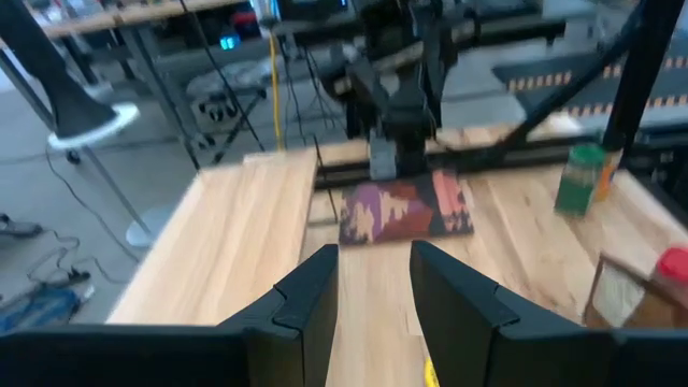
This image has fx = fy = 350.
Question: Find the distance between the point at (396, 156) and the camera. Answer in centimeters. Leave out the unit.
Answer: 69.7

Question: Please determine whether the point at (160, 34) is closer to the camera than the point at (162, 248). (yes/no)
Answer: No

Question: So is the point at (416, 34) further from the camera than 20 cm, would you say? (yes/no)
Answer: Yes

